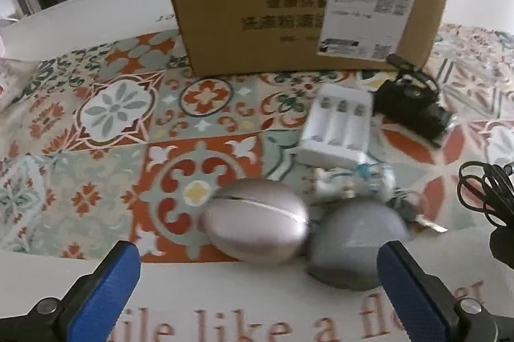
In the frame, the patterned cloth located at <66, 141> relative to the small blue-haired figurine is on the left.
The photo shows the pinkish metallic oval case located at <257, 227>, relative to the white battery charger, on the left.
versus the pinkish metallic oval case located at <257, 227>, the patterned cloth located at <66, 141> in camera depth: farther
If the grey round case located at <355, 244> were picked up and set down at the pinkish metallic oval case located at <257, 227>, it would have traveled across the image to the left.
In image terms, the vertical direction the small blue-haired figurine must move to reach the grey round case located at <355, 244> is down.
